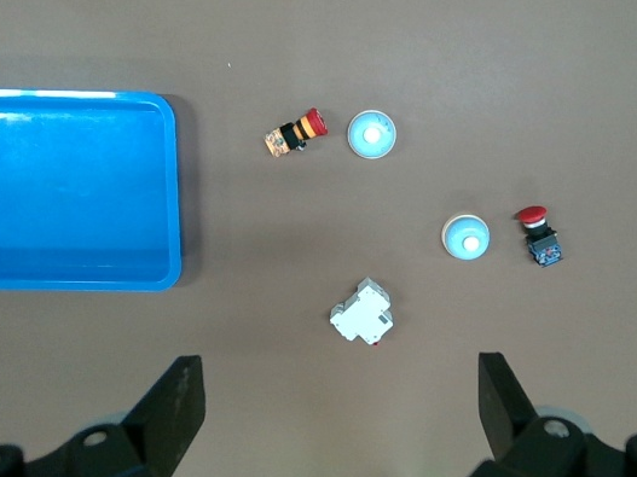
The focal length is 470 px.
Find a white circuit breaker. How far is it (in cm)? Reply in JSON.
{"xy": [364, 316], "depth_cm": 63.2}
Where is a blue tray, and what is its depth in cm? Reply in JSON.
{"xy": [80, 166], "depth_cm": 62.4}
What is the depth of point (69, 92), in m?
0.581
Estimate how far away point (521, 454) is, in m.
0.095
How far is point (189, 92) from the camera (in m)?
0.612
